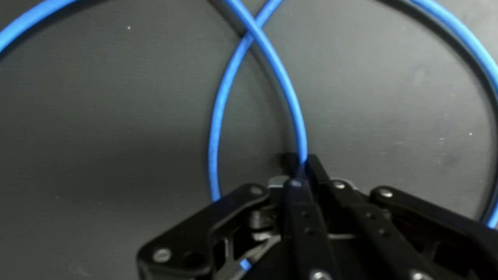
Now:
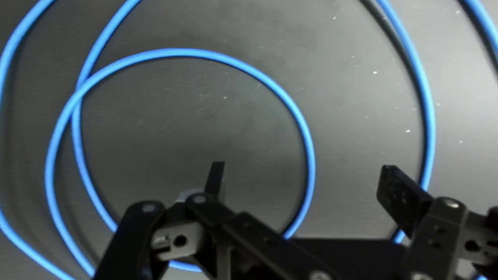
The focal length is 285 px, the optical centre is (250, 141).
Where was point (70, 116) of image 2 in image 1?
hidden
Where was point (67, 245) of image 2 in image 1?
out of view
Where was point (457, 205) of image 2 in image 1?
on the gripper
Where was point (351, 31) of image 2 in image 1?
out of view
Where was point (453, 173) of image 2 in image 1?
out of view
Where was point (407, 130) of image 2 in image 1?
out of view
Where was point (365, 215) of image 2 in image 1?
out of view
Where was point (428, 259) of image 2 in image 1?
on the gripper
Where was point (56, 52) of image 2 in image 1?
[255, 138]
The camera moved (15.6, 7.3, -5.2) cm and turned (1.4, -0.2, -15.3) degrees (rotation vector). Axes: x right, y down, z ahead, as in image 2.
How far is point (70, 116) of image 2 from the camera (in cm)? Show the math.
Match in image 1: hidden, so can't triangulate
Depth by eye ≈ 23.6 cm
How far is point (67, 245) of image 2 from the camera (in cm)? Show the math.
Match in image 1: out of view, so can't triangulate
Depth by eye ≈ 26.4 cm
